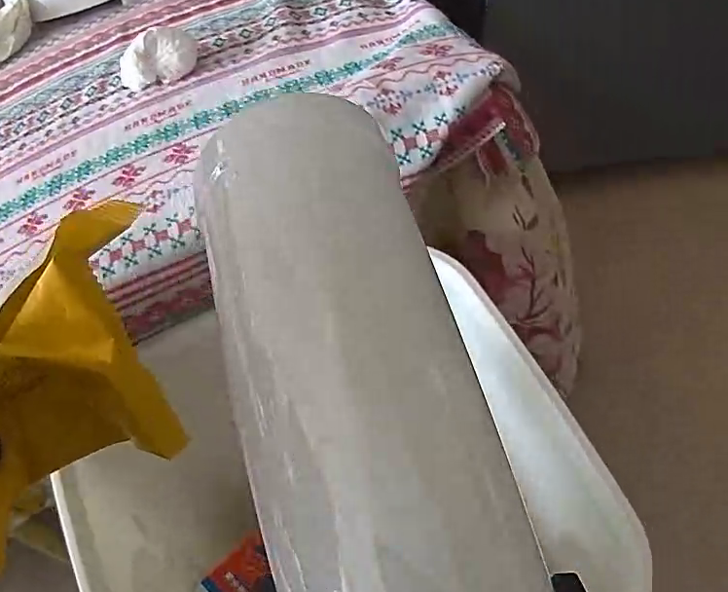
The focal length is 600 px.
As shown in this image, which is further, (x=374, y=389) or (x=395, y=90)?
(x=395, y=90)

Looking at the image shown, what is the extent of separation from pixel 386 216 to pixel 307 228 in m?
0.016

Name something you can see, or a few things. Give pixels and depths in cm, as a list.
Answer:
- big white bottle [361,394]: 9.5 cm

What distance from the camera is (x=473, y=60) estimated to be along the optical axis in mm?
289

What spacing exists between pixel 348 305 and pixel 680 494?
19.30 inches

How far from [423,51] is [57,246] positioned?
8.38 inches

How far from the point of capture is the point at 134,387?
0.548 ft

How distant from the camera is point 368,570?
0.273 ft

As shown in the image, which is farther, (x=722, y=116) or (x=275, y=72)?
(x=722, y=116)

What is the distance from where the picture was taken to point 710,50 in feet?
1.783

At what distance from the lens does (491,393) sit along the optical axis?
28.2cm

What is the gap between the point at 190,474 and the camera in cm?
34.4

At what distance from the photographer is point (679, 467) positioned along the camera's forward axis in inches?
18.82

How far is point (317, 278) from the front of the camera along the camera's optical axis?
0.105 meters

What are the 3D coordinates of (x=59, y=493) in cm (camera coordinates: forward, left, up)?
(23.5, 13.9, -8.0)

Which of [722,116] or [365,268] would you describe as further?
[722,116]

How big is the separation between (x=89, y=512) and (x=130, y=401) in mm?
111

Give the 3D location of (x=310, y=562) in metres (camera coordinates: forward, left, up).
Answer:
(0.088, 0.009, -0.042)
